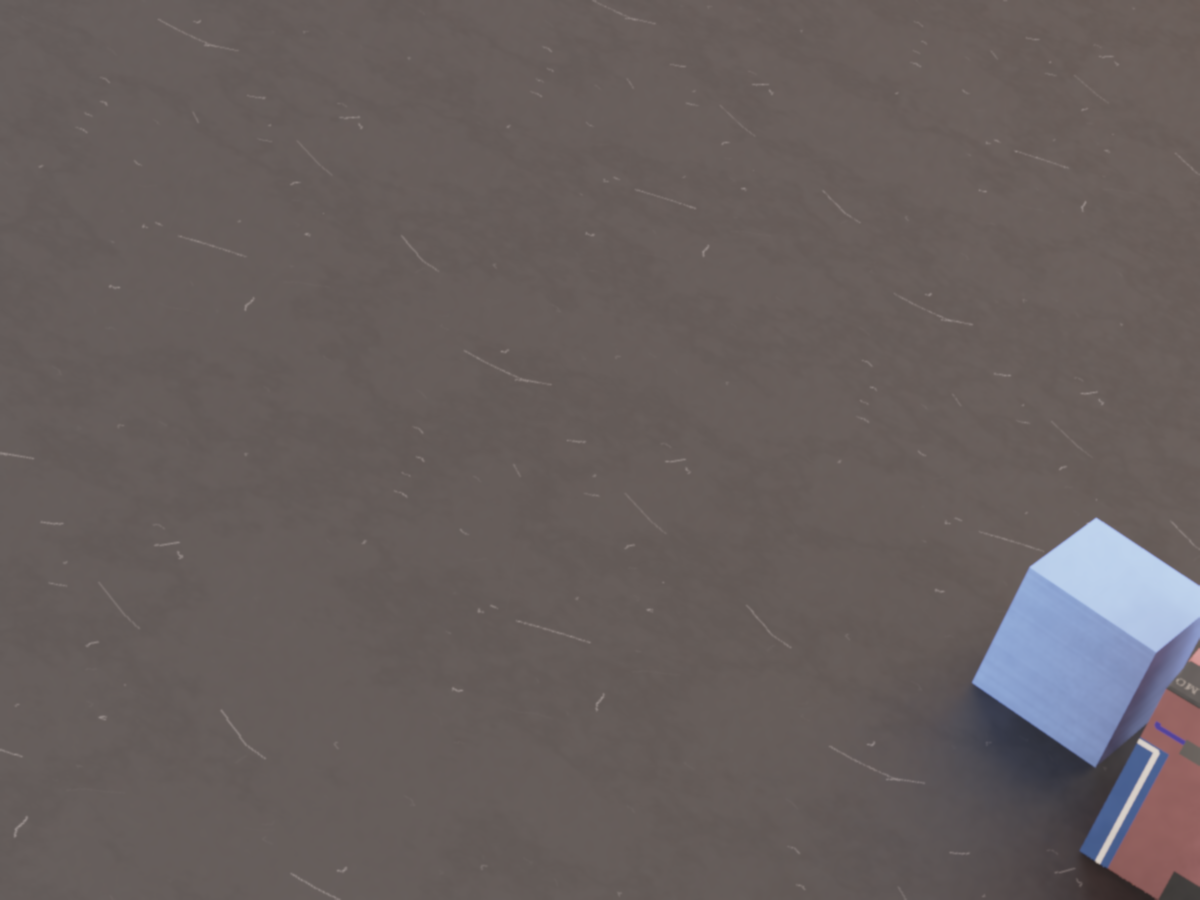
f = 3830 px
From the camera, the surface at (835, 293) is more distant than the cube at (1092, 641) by 0.2 meters.
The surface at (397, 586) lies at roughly 1.2 meters from the camera.
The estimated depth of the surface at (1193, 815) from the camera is 1.2 meters.
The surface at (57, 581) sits 1.2 meters from the camera.
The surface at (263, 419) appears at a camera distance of 1.3 meters.
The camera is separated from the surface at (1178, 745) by 1.2 meters.
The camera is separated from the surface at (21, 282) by 1.3 meters.
